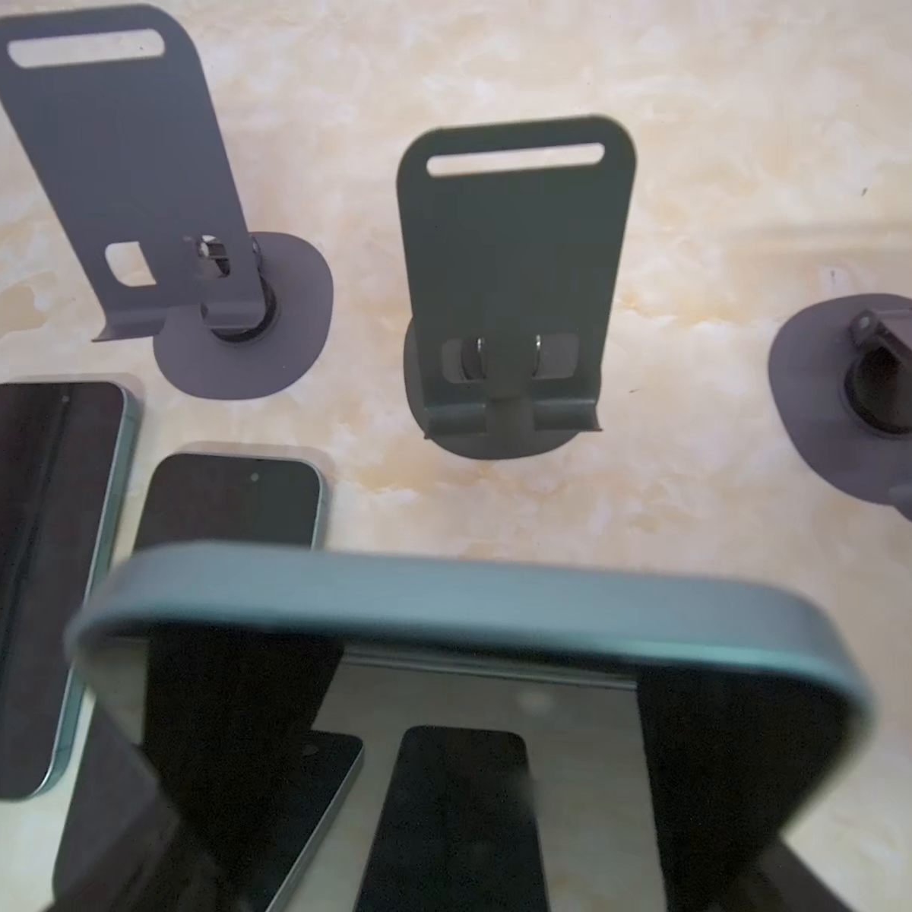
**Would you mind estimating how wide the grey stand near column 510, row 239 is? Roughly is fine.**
About 2 in across.

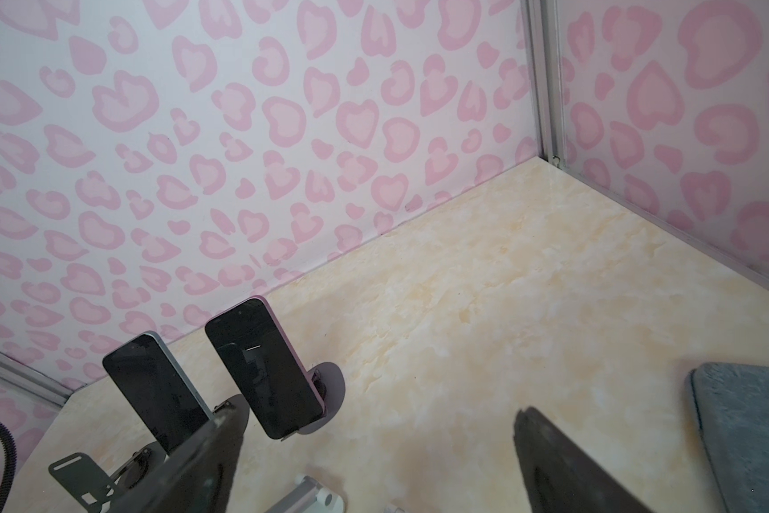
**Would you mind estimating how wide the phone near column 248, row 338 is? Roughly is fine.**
About 3 in across.

